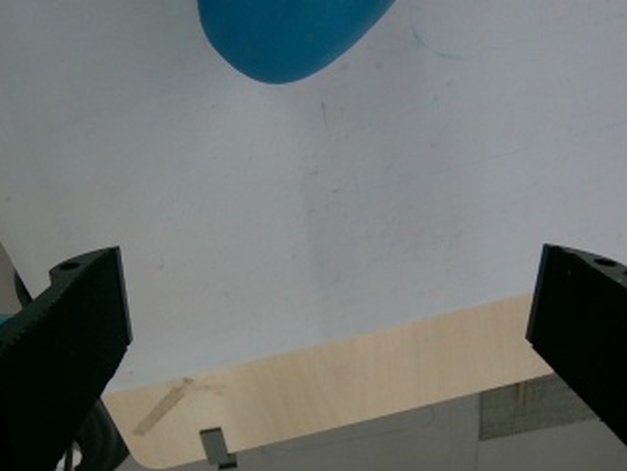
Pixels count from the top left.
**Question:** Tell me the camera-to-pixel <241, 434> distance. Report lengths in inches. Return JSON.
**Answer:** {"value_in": 15.3}

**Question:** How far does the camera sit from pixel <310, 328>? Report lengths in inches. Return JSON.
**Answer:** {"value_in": 13.6}

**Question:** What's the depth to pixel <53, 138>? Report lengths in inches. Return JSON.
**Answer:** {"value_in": 10.2}

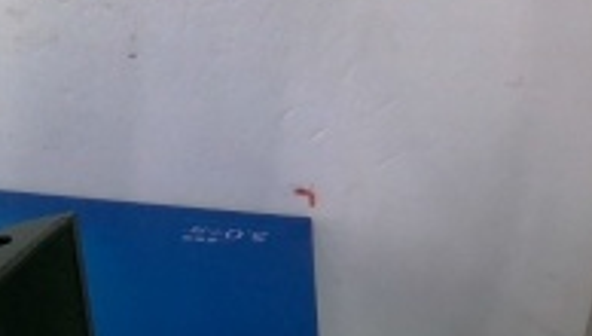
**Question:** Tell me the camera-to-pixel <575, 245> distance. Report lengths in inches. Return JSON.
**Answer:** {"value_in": 11.9}

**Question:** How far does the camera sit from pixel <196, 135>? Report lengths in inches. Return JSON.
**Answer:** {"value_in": 11.3}

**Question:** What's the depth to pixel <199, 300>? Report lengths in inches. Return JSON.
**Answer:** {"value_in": 8.5}

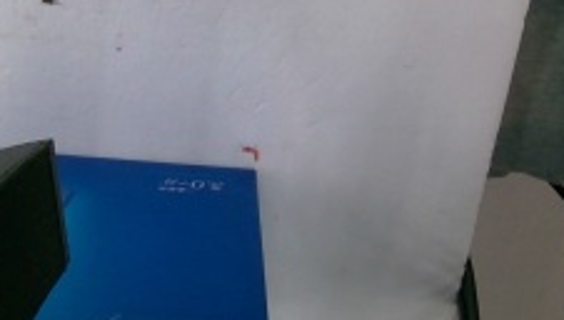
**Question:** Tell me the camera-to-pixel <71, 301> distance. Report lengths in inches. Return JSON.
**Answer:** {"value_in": 7.5}

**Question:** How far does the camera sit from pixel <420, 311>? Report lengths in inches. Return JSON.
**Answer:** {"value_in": 14.4}

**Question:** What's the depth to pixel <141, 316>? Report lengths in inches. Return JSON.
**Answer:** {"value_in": 7.3}

